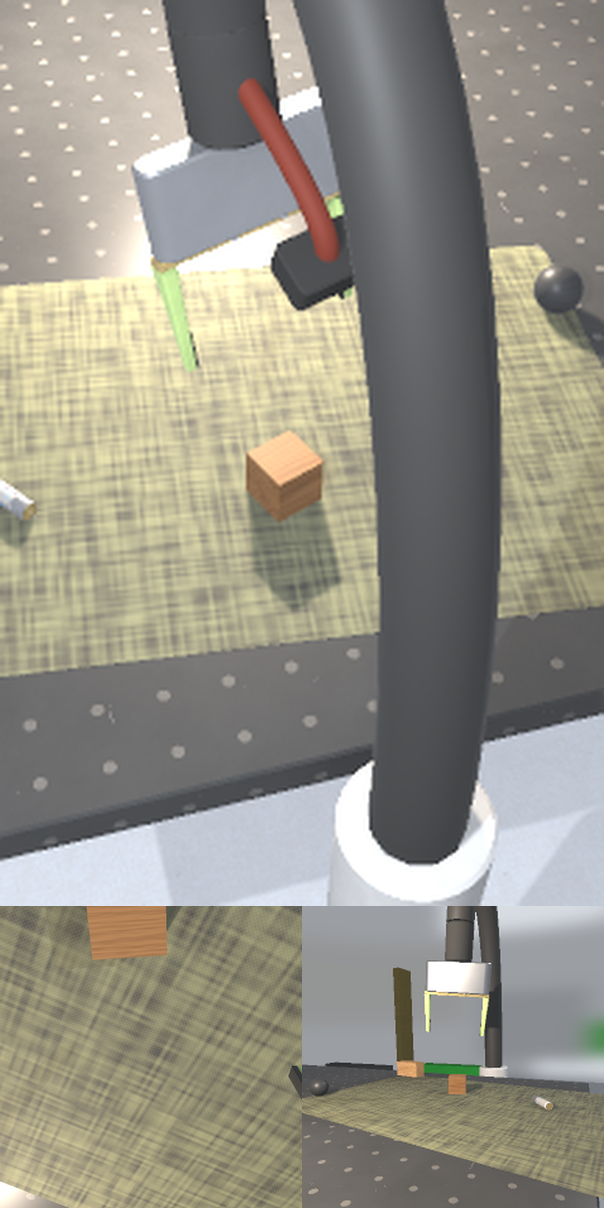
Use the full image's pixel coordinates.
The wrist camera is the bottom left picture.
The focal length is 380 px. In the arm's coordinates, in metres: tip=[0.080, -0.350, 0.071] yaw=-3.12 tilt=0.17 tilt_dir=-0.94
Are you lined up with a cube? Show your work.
Cube: at (126, 914)
Where the gripper would land: (126, 945)
Error right in the image ≈ 0.001 m
Error up in the image ≈ 0.026 m
Image right, in the arm's axes = (cos(yaw), sin(yaw)) = (cos(-3.12), sin(-3.12)) = (-1.000, -0.022)
Image up, in the arm's axes = (-sin(yaw), cos(yaw)) = (0.022, -1.000)
Move = error right * image right + error up * image up = 0.001 * (-1.000, -0.022) + 0.026 * (0.022, -1.000) = (0.000, -0.026) m
Goal = tip + move = (0.080, -0.350) + (0.000, -0.026) = (0.080, -0.376) m
Length of the move = sqrt(0.000^2 + (-0.026)^2) = 0.026 m
Lined up (within 0.02 m)? 0.026 >= 0.02, so no
